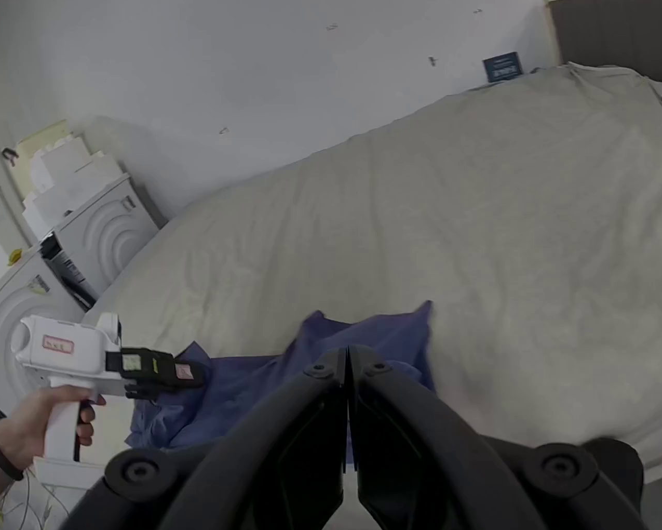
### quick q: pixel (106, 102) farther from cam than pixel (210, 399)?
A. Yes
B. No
A. Yes

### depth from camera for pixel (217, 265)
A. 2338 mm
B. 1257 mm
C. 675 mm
C. 675 mm

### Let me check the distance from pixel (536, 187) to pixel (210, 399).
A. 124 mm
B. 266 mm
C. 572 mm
C. 572 mm

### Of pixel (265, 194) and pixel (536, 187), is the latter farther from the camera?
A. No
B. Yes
A. No

